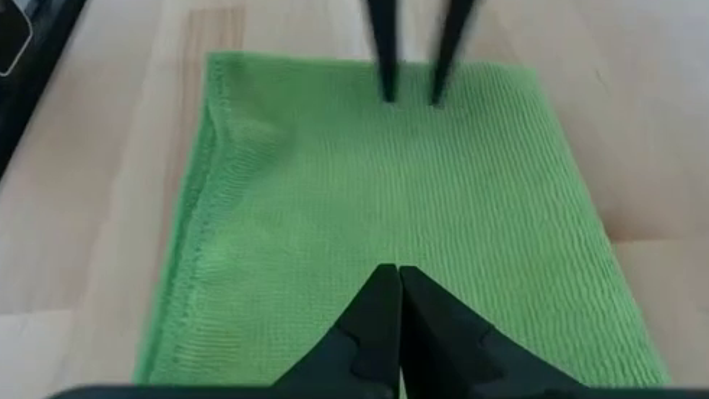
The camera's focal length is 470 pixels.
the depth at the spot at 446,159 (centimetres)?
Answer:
19.7 centimetres
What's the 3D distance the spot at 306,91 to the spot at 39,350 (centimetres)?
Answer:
14.7 centimetres
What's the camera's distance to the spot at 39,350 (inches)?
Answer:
5.9 inches
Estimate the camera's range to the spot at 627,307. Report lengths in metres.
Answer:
0.157 metres
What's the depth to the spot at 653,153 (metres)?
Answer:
0.202 metres
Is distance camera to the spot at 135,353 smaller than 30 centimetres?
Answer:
yes
